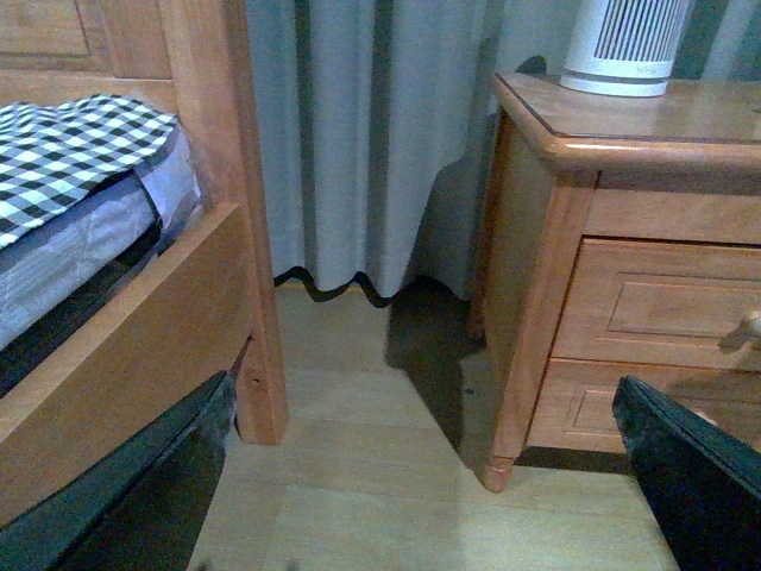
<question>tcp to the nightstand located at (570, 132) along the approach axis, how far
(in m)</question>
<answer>Roughly 0.330 meters.</answer>
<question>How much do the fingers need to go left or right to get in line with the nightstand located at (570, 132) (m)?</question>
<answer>Right by 0.150 meters.</answer>
